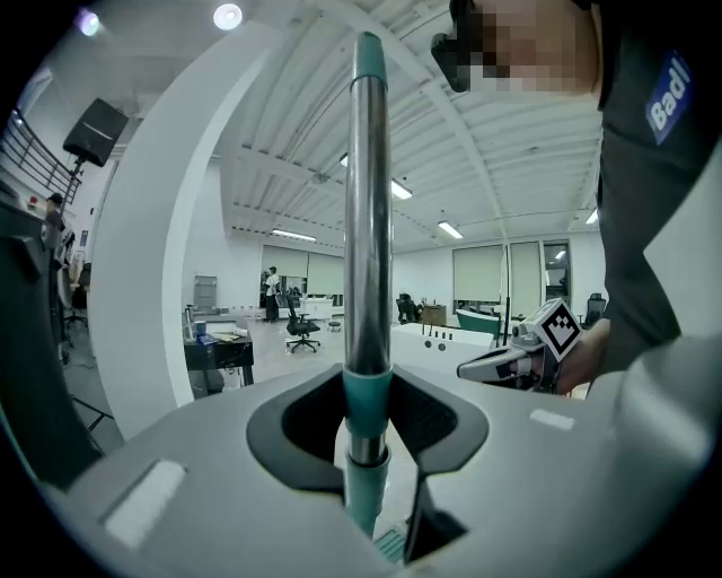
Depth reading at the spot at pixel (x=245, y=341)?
About 0.86 metres.
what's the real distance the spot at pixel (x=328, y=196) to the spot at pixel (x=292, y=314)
About 2.31 metres.
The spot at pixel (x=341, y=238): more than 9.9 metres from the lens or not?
No.
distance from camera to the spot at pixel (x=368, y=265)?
About 0.08 metres.
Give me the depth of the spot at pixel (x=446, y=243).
About 4.76 metres.
